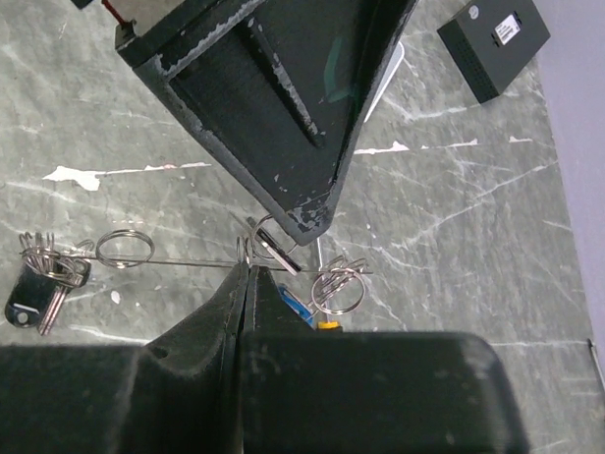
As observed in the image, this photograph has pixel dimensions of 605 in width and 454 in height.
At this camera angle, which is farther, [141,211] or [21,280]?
[141,211]

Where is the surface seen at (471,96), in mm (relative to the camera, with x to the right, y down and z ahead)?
(195, -151, 505)

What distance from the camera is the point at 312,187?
130mm

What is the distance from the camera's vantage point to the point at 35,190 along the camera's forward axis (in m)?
0.257

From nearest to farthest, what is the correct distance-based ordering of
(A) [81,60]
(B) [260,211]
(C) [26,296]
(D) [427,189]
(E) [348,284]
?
(C) [26,296] → (A) [81,60] → (B) [260,211] → (E) [348,284] → (D) [427,189]

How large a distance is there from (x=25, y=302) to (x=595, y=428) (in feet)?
2.144

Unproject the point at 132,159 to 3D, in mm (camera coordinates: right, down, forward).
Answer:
(-120, -48, 291)

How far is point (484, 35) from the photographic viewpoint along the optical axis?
19.29 inches

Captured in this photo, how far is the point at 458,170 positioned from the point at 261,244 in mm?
260

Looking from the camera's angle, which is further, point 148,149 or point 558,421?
point 558,421

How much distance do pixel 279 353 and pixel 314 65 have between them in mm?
87

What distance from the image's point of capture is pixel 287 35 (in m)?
0.097

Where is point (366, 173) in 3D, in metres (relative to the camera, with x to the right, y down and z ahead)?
(0.059, -0.050, 0.406)

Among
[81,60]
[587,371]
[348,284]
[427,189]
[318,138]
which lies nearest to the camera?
[318,138]

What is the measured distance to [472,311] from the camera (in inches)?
18.29

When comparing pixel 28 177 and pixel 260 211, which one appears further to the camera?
pixel 260 211

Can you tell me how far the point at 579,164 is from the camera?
0.575 metres

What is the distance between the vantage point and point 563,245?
571 millimetres

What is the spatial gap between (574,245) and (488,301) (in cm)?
19.4

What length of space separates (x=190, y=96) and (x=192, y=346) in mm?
52

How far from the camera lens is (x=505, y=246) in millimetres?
506

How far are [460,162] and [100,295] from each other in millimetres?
387

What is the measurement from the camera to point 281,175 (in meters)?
0.121
